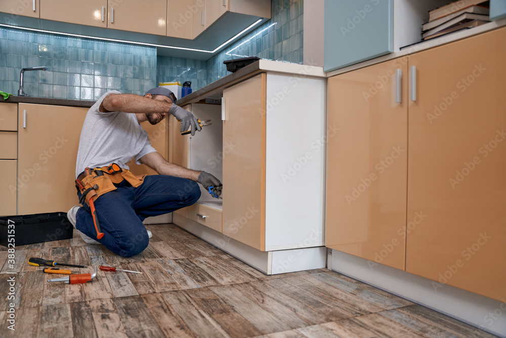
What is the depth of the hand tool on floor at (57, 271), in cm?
157.7
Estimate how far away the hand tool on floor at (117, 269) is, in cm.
166.7
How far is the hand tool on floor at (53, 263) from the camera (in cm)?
168.8
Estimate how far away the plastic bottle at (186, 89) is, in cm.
303.0
